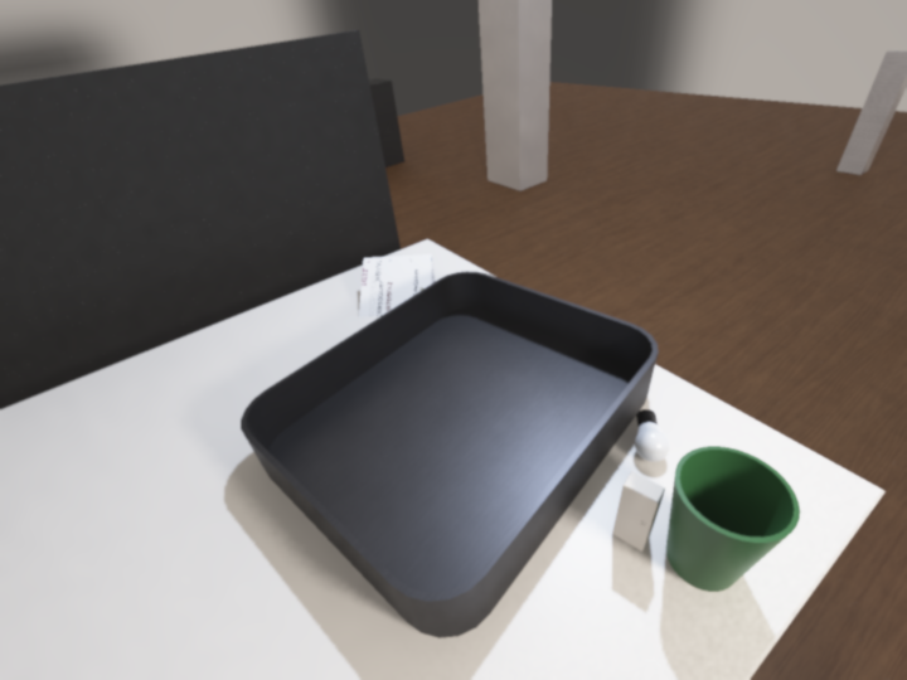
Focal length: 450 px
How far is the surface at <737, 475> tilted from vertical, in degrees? 7 deg
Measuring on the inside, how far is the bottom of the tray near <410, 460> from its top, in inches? 2 inches
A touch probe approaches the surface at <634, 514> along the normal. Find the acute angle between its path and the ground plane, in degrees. 0 deg
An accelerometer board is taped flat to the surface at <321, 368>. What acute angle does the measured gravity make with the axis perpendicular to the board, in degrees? 90 deg
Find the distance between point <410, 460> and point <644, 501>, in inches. 8 inches
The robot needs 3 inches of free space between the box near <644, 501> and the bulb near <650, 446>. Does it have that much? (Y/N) N
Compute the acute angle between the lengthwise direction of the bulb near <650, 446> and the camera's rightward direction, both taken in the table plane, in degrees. 80 deg
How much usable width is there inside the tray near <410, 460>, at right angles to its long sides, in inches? 10 inches
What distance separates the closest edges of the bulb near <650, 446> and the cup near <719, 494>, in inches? 2 inches
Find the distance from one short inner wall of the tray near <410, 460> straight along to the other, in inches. 12 inches
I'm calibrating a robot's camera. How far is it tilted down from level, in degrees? 38 deg
